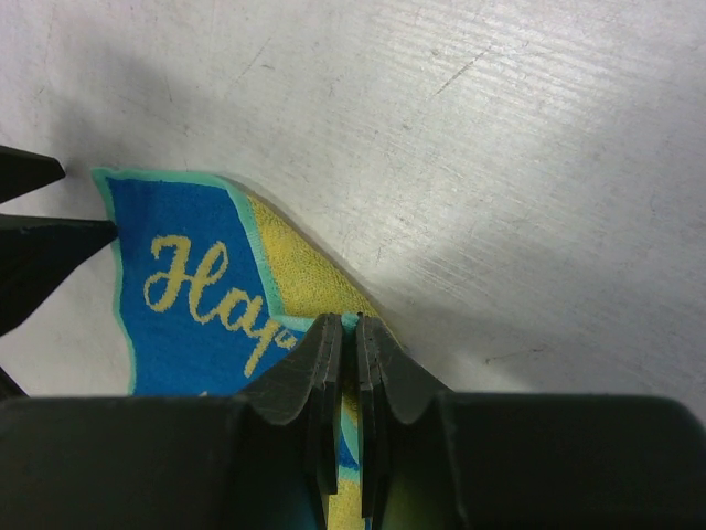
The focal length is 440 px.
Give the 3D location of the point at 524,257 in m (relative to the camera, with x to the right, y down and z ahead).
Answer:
(0.059, -0.002, 0.146)

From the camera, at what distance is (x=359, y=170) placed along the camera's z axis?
17.0 cm

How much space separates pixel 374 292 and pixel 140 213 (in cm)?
14.6

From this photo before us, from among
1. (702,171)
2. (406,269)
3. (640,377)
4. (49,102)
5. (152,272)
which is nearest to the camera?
(702,171)

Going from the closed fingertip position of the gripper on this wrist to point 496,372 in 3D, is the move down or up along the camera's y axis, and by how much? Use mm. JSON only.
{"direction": "down", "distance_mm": 22}

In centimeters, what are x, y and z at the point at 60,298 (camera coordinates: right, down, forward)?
(-22.1, 2.7, 32.6)

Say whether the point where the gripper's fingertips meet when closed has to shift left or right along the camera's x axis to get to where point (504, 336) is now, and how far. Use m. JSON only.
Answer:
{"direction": "right", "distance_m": 0.058}

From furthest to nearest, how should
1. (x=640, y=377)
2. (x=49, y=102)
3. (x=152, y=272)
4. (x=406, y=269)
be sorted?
(x=49, y=102)
(x=152, y=272)
(x=406, y=269)
(x=640, y=377)

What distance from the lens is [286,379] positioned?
8.6 cm

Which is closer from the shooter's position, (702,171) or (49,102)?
(702,171)

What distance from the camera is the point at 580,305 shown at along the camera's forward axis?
5.53 inches

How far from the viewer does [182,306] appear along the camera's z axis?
24.2 cm

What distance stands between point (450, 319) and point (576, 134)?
76mm

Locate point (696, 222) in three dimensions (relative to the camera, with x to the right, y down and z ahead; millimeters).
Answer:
(96, -11, 120)

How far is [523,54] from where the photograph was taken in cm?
13.1

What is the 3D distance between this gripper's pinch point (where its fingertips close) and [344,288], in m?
0.03

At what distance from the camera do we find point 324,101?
17.0 centimetres

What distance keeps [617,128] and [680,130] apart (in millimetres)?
15

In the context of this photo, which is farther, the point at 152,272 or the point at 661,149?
the point at 152,272

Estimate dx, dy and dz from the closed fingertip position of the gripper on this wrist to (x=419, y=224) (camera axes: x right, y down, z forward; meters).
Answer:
(0.029, -0.033, 0.013)

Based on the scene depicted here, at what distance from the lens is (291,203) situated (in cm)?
19.0

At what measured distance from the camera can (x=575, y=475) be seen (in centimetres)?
2.9

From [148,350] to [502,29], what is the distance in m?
0.26

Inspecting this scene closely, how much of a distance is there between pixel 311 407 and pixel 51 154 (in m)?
0.30

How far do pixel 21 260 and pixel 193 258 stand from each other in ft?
0.26

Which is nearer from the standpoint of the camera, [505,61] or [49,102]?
[505,61]

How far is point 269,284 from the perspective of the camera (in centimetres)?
20.2
